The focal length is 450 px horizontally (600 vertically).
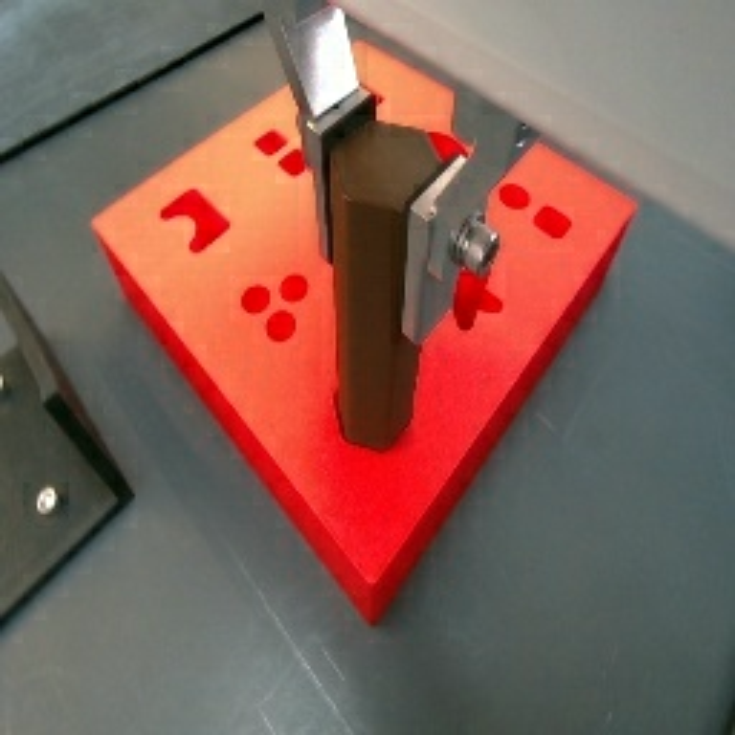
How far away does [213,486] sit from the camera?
0.774 feet

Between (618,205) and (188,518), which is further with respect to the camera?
(618,205)

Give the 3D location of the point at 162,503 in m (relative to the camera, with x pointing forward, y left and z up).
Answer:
(0.232, 0.103, -0.053)

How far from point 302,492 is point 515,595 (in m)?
0.109

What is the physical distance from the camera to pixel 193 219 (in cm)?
25.8

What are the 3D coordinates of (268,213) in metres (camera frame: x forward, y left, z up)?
(0.259, 0.053, 0.067)

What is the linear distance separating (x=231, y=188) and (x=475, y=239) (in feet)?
0.648

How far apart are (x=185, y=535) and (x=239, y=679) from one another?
0.060 metres

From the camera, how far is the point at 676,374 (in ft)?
0.866

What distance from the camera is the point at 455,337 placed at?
0.217 meters

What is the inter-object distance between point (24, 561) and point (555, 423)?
0.277 metres

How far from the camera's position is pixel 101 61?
0.399 metres

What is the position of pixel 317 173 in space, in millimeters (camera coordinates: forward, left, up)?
(138, 13, 45)

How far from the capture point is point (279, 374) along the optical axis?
0.681ft

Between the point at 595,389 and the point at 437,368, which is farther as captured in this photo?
the point at 595,389

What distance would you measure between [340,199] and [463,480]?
13.1 cm

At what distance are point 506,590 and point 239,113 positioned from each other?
356 millimetres

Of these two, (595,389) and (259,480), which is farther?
(595,389)

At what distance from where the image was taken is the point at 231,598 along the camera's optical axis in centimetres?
21.0

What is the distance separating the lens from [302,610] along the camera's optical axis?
0.681 ft

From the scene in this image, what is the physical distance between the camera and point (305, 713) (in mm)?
188

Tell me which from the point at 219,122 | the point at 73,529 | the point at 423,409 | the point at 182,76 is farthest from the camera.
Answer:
the point at 182,76

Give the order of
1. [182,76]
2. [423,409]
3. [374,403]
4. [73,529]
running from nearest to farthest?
[374,403]
[423,409]
[73,529]
[182,76]
